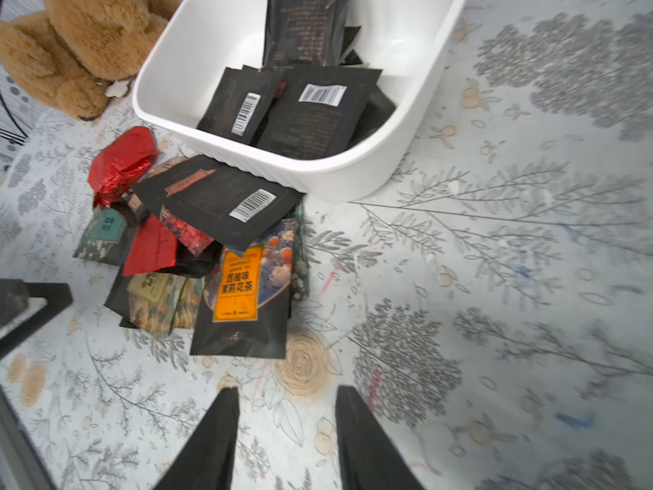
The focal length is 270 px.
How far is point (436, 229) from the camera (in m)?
0.171
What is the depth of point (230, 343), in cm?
17.8
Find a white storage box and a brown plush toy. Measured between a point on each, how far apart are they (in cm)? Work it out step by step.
White storage box: pixel (213, 36), depth ≈ 28.0 cm
Brown plush toy: pixel (38, 62), depth ≈ 32.0 cm
Difference across the image ≈ 21.4 cm
Depth difference = 32.0 - 28.0 = 4.0 cm
Total distance = √(difference across the image² + depth difference²) = √(21.4² + 4.0²) = 21.8 cm
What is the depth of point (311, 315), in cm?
18.7
